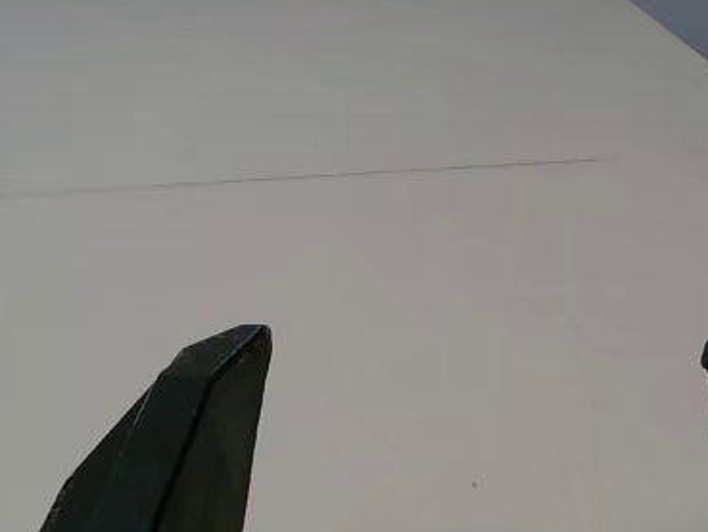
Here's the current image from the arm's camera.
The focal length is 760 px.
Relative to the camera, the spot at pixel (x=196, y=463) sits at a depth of 8 centimetres.
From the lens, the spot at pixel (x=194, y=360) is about 10 centimetres away.
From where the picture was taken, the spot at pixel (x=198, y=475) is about 8 centimetres away.
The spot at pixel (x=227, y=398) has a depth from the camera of 9 centimetres.
